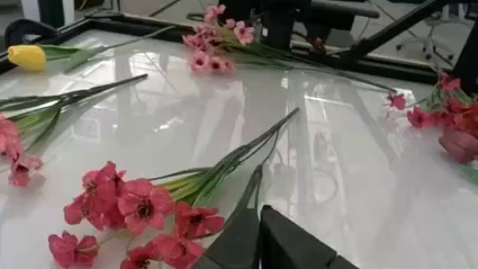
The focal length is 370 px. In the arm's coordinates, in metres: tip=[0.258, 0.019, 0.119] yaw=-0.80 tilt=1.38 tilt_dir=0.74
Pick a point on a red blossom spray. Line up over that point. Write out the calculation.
Red blossom spray: pixel (128, 218)
Spot straight below the gripper: below the picture
Error right in the picture ≈ -0.064 m
Error up in the picture ≈ 0.104 m
Picture right, in the arm's axes = (cos(yaw), sin(yaw)) = (cos(-0.80), sin(-0.80)) = (0.697, -0.717)
Picture up, in the arm's axes = (-sin(yaw), cos(yaw)) = (0.717, 0.697)
Move = error right * picture right + error up * picture up = -0.064 * (0.697, -0.717) + 0.104 * (0.717, 0.697) = (0.030, 0.118) m
Goal = tip + move = (0.258, 0.019) + (0.030, 0.118) = (0.288, 0.137) m
Length of the move = sqrt(0.030^2 + 0.118^2) = 0.122 m
Lined up before the move (within 0.02 m)? 0.122 >= 0.02, so no
